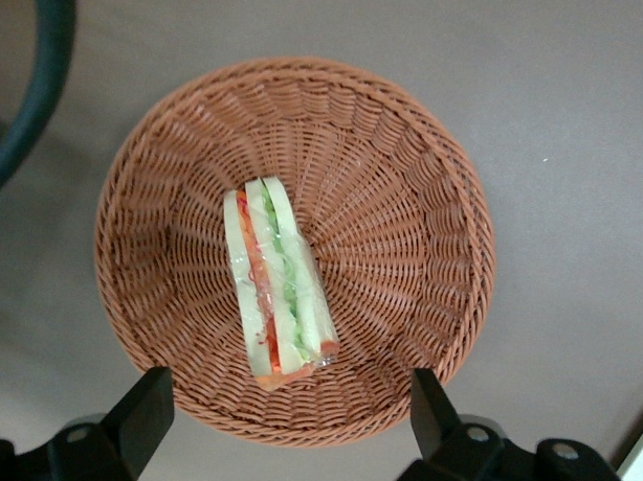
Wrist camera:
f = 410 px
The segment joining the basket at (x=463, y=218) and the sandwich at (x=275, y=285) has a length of 0.14 metres.
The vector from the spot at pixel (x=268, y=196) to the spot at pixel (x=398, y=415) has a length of 0.19 metres.
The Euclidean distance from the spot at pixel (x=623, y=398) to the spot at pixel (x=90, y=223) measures 0.49 metres.
